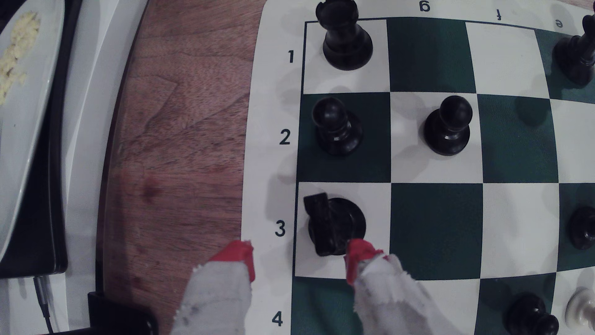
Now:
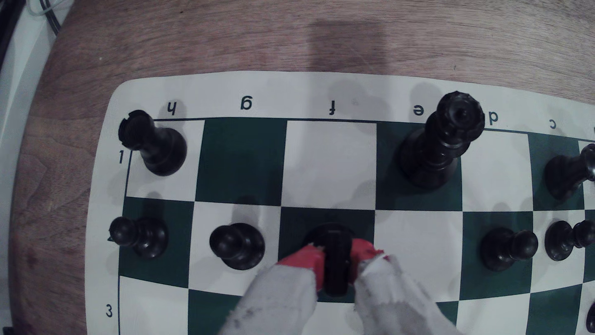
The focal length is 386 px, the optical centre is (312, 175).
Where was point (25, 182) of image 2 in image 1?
[140, 106]
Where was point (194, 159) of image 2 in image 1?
[382, 54]
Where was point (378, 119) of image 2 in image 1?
[534, 27]
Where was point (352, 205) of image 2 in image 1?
[532, 93]
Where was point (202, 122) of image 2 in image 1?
[383, 21]
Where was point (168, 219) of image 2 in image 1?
[360, 113]
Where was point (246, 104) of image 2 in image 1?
[425, 7]
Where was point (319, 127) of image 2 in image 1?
[492, 29]
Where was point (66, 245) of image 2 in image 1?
[212, 162]
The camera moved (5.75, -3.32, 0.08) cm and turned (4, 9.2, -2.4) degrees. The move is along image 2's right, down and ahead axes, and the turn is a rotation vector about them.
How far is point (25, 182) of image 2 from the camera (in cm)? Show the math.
Match in image 1: (140, 106)
Lens distortion: too large to triangulate
Estimated depth ~ 16.6 cm
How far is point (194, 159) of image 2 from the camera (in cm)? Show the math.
Match in image 1: (382, 54)
Lens distortion: too large to triangulate
Estimated depth ~ 16.0 cm
